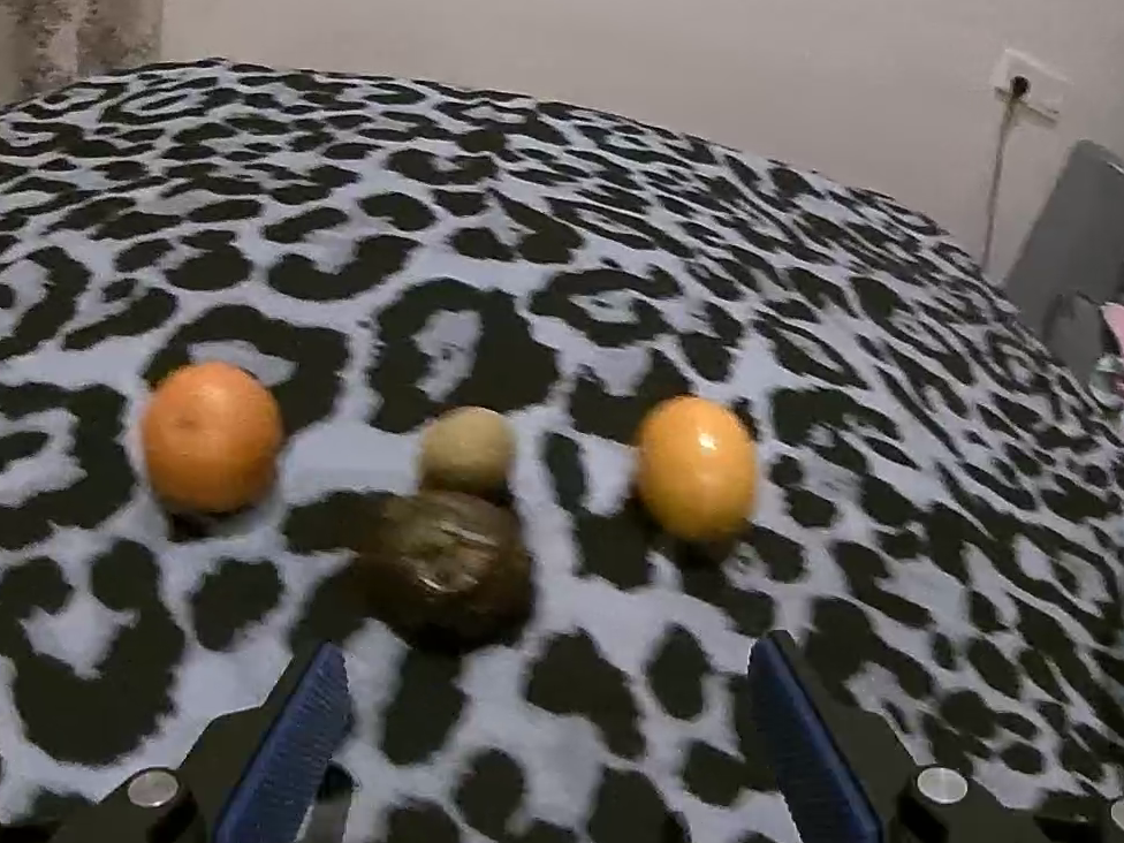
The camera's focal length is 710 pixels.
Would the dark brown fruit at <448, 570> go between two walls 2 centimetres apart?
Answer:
nope
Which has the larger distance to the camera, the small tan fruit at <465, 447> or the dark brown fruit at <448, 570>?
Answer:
the small tan fruit
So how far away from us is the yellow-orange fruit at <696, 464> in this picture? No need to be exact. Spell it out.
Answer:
twenty centimetres
